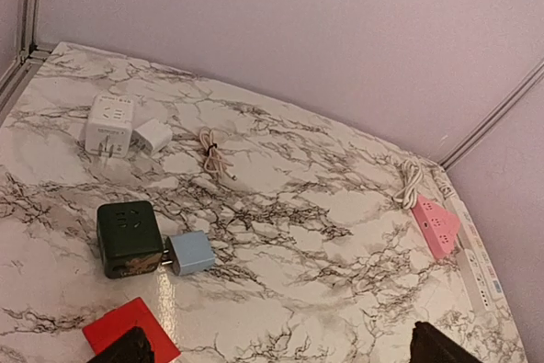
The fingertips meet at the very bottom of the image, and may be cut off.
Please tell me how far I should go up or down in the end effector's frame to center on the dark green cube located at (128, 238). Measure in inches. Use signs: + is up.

-2.5

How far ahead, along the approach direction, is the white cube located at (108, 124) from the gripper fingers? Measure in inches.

10.1

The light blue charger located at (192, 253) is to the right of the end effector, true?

No

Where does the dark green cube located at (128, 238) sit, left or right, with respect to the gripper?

left

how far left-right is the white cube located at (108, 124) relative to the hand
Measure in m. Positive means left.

0.198

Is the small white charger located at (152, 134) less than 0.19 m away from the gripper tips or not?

No

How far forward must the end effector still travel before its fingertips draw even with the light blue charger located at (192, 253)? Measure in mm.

192

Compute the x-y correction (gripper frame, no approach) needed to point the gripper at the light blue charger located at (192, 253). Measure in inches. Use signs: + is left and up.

[3.6, -4.2]

